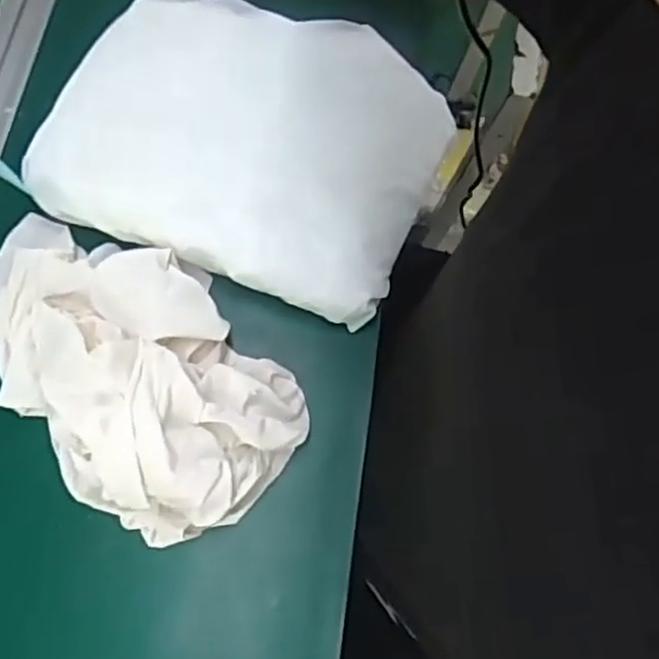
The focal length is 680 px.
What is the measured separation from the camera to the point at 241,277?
47.6 cm

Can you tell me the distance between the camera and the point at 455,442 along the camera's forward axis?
529 mm

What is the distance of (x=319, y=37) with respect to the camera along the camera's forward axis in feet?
1.683

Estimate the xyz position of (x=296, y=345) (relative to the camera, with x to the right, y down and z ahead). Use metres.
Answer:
(-0.024, 0.011, 0.496)

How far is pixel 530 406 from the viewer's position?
0.524 m

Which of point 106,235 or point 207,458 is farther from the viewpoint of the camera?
point 106,235

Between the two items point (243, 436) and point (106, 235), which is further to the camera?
point (106, 235)

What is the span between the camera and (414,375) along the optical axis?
20.77 inches

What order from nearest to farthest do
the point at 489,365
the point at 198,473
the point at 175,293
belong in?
the point at 198,473
the point at 175,293
the point at 489,365

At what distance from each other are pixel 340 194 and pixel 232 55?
0.135 m

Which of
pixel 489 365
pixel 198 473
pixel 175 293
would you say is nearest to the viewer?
pixel 198 473

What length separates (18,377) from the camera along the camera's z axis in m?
0.454

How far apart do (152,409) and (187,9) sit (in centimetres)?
30.9

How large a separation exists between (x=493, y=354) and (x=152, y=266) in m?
0.260

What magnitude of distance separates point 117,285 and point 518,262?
0.282m

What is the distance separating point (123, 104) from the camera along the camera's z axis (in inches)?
19.20

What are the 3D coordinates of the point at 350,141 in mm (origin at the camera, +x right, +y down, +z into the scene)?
(16, -137, 493)

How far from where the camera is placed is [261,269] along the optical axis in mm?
472

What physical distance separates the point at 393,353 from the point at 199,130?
21.8cm

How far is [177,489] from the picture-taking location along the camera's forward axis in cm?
39.6

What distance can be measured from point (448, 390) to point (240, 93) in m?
0.272

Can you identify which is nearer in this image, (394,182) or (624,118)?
(624,118)

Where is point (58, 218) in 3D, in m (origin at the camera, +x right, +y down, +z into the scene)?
(-0.192, -0.079, 0.496)
